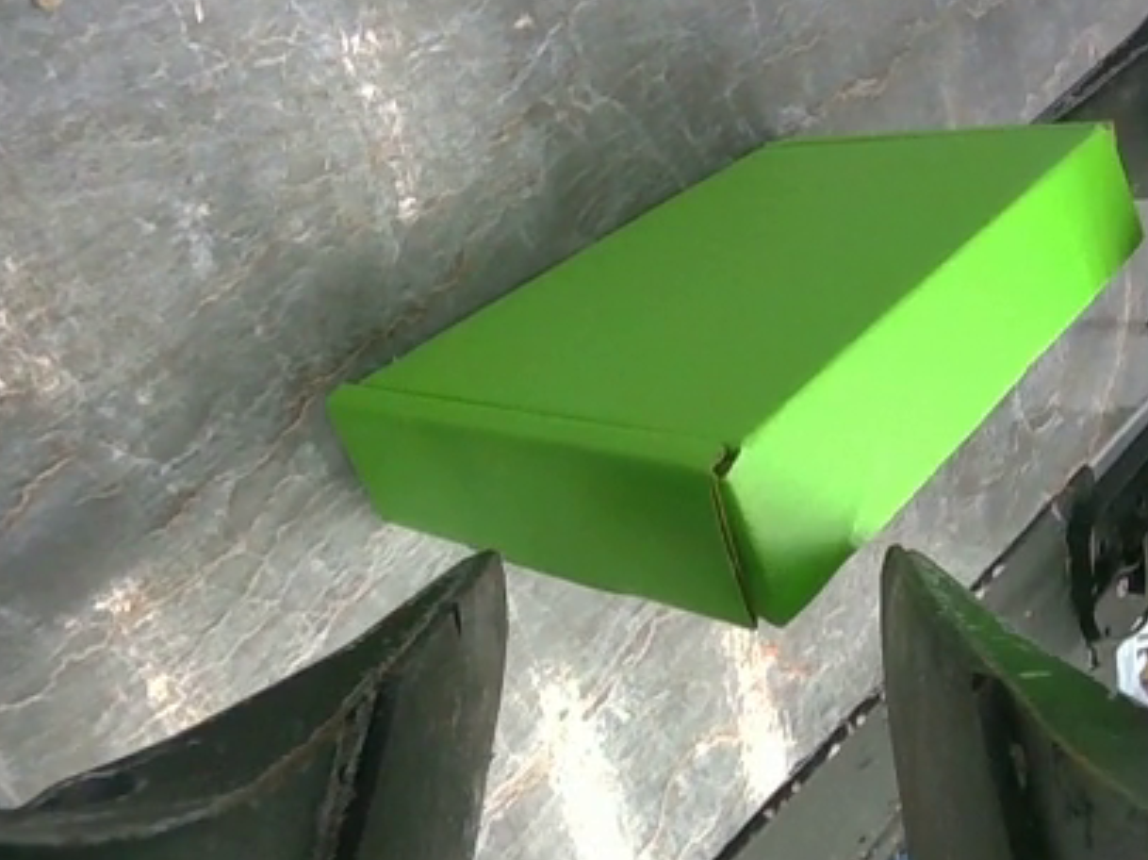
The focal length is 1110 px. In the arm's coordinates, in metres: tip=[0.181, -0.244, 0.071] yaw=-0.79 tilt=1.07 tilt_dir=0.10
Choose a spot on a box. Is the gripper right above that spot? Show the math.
Box: at (682, 417)
Going straight down, the gripper lands at: (686, 578)
Gap right in the picture ≈ -0.007 m
Gap up in the picture ≈ 0.023 m
Picture right, in the arm's axes = (cos(yaw), sin(yaw)) = (cos(-0.79), sin(-0.79)) = (0.704, -0.710)
Picture up, in the arm's axes = (-sin(yaw), cos(yaw)) = (0.710, 0.704)
Move = gap right × picture right + gap up × picture up = -0.007 × (0.704, -0.710) + 0.023 × (0.710, 0.704) = (0.011, 0.021) m
Target = tip + move = (0.181, -0.244) + (0.011, 0.021) = (0.192, -0.223) m
Length of the move = √(0.011² + 0.021²) = 0.024 m
Lined up (within 0.02 m)? 0.024 ≥ 0.02, so no
